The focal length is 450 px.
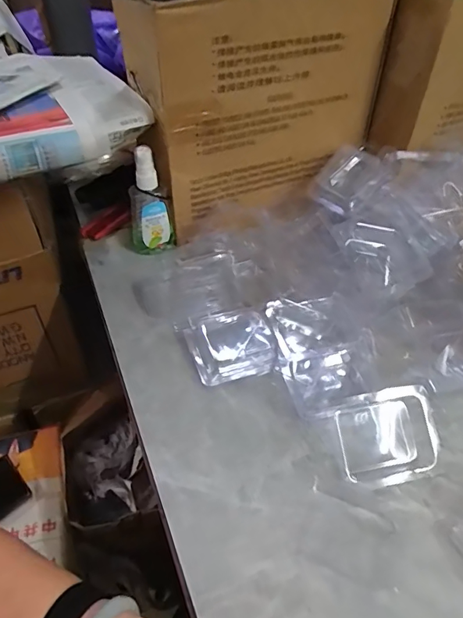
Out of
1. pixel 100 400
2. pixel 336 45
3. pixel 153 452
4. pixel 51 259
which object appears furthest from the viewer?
pixel 100 400

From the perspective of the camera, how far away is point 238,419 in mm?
422

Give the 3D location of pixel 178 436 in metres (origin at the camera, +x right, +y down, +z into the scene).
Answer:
(-0.047, 0.114, 0.407)

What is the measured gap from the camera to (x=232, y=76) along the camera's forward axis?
474 millimetres

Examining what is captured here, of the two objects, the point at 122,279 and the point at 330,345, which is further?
the point at 122,279

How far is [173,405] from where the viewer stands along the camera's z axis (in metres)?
0.43

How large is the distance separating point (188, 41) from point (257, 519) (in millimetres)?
434

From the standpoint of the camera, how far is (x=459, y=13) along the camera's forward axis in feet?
1.53

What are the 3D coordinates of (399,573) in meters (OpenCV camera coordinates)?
(0.122, 0.192, 0.331)

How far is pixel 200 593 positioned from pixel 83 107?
47.3 centimetres

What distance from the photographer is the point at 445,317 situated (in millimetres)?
466

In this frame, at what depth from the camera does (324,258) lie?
1.694 feet

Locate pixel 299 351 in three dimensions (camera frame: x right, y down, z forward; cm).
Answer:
(6.9, 4.3, 45.8)

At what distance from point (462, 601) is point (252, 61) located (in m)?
0.51

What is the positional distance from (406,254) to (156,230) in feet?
0.95

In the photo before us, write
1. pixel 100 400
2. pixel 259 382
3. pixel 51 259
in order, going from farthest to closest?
1. pixel 100 400
2. pixel 51 259
3. pixel 259 382

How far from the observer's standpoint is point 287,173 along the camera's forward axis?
1.948ft

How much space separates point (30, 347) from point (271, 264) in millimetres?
391

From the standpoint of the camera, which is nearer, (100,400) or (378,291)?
(378,291)

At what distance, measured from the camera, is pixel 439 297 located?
0.47m

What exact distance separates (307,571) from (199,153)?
16.69 inches

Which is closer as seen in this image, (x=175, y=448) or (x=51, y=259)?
(x=175, y=448)

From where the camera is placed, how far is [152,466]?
386mm
